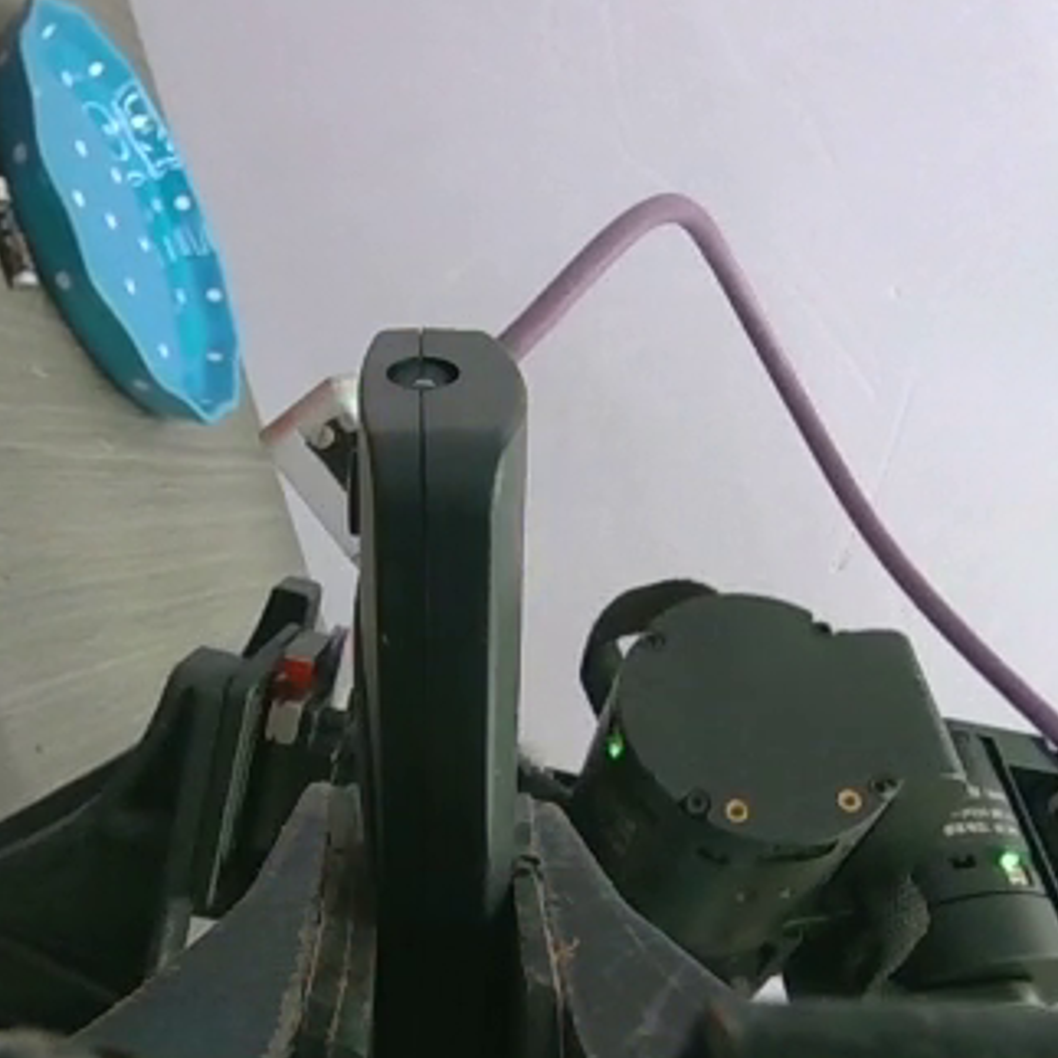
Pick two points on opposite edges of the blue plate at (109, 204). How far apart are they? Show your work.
True size ≈ 18.4 cm
Opposite edges: (28, 0), (190, 419)
Size in pixels = √((190 − 28)² + (419 − 0)²) = 449 px
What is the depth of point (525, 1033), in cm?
8.9
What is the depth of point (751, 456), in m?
0.788
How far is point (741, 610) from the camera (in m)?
0.253
